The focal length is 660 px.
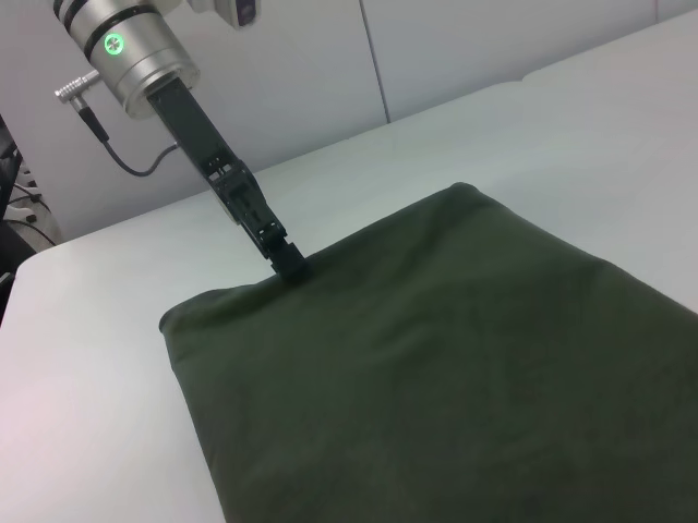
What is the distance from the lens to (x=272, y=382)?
36.4 centimetres

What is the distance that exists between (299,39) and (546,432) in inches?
22.69

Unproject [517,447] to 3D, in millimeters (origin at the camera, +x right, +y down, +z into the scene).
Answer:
(69, 78, 282)

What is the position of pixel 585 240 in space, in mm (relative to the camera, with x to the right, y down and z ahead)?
(146, -15, 423)

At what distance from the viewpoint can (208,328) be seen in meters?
0.428

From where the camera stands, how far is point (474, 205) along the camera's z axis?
0.461 m

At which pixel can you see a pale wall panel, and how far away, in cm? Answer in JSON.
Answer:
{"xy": [328, 65], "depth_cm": 76.1}

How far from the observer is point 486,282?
39.2 cm

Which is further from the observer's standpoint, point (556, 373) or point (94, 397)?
point (94, 397)

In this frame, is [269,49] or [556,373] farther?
[269,49]

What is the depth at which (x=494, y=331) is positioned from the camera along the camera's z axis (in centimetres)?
35.6

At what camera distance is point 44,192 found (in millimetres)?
721

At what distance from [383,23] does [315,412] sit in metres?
0.559

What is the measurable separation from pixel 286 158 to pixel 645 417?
0.574 metres

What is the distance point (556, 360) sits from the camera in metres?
0.324

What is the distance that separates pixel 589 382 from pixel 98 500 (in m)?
0.242

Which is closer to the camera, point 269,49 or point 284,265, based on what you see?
point 284,265

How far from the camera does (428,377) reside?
0.337 metres
